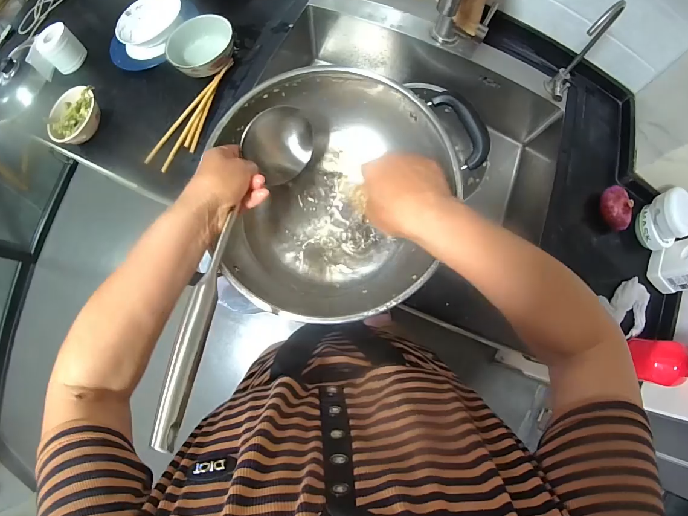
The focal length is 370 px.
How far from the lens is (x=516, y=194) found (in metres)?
0.728

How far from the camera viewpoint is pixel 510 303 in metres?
0.277

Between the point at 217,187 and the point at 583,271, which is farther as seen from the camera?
the point at 583,271

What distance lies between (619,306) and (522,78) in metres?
0.450

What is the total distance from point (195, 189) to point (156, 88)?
0.426 m

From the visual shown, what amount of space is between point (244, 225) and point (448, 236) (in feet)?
0.892

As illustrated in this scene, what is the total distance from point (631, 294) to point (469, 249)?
1.633 ft

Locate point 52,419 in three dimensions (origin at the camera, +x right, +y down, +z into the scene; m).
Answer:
(-0.211, 0.125, 0.194)

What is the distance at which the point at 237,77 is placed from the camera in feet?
1.887

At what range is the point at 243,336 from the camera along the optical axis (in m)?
1.242

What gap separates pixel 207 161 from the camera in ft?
1.037

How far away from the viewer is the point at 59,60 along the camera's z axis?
53.2cm

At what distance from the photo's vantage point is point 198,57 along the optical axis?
1.828 feet

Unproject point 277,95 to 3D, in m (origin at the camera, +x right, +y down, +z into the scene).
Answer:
(-0.074, -0.186, 0.396)

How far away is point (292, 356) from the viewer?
37.3 centimetres

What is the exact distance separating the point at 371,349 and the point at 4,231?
5.986 ft

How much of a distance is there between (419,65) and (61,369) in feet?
2.742

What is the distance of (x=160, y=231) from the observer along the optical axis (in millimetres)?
268

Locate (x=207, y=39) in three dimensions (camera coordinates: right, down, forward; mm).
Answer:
(-230, -377, 533)
